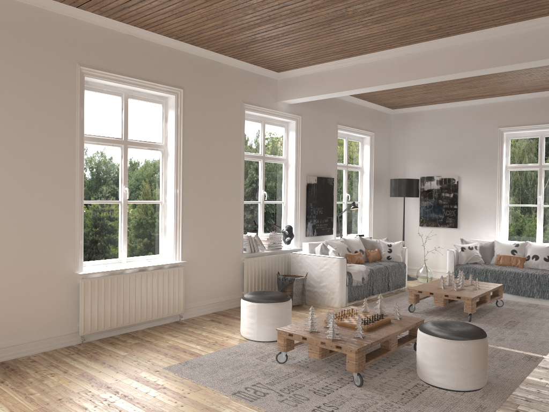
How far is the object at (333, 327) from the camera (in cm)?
370.8
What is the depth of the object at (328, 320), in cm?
404.6
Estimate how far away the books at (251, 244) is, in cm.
625.5
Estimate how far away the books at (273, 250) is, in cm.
662.5
